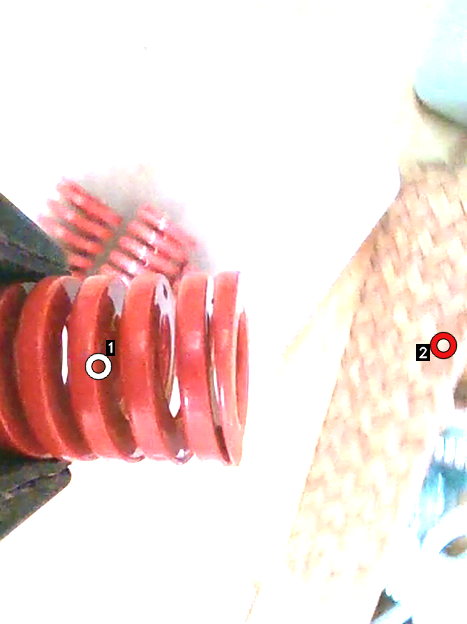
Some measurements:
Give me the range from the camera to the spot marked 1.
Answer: 6.5 centimetres
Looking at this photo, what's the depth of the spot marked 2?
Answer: 23.3 centimetres
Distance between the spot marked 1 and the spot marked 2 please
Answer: 20.2 centimetres
